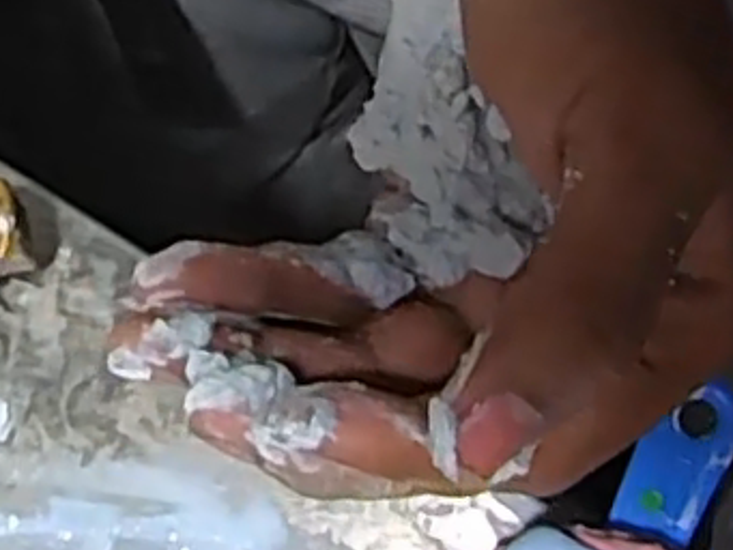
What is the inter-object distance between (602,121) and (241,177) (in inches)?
25.28

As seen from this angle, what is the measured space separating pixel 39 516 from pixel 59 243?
0.07 metres

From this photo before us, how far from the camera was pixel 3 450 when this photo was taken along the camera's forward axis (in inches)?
11.35

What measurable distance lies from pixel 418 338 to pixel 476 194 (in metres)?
0.03

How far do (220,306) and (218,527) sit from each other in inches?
2.91

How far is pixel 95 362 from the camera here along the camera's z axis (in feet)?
0.96

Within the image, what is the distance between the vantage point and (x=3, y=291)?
0.30m

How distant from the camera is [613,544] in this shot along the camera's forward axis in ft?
0.82

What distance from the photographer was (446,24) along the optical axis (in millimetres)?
237

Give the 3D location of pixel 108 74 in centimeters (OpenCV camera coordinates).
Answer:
(-11.0, -8.6, 54.0)

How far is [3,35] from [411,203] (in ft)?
1.18

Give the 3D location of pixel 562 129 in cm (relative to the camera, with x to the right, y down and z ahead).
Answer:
(3.1, -2.3, 19.4)

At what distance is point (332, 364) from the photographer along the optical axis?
236 millimetres

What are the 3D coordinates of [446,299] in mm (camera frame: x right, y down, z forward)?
(16, 5, 246)

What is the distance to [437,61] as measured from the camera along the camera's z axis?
0.24m

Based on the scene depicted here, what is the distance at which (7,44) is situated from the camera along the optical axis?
567 mm

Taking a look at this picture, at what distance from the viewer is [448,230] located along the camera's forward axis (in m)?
0.24
